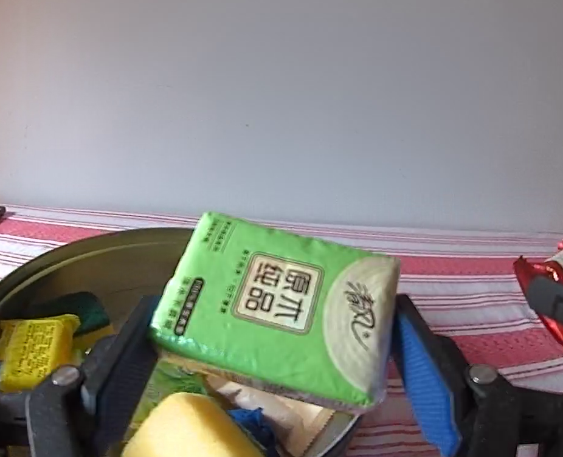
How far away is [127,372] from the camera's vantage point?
3.25 inches

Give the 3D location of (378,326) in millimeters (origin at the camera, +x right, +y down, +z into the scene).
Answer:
(27, 27, 98)

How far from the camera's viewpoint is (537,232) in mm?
567

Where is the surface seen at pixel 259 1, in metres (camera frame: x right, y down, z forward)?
(-0.028, -0.296, 0.420)

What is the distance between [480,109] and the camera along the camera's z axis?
48.8cm

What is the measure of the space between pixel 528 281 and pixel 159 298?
0.548 ft

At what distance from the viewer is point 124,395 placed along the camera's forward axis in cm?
8.0

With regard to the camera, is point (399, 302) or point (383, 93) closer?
point (399, 302)

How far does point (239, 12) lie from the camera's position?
42.5cm

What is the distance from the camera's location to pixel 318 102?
0.479m

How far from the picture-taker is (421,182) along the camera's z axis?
0.530 m

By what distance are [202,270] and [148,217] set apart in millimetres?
435

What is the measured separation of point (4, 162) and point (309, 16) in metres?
0.529

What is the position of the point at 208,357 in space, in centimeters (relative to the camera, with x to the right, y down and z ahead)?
(-1.9, 3.4, 9.3)

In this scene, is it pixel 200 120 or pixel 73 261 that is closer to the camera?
pixel 73 261

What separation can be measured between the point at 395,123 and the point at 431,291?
24.4 cm

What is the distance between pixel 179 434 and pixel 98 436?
8.7cm

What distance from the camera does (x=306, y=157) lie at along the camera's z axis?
1.667ft

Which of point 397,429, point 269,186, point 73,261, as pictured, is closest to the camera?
point 397,429

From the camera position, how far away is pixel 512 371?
0.259m

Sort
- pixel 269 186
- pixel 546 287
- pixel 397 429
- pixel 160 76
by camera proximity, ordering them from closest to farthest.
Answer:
pixel 546 287 → pixel 397 429 → pixel 160 76 → pixel 269 186

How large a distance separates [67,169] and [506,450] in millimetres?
593

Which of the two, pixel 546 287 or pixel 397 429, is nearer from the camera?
pixel 546 287
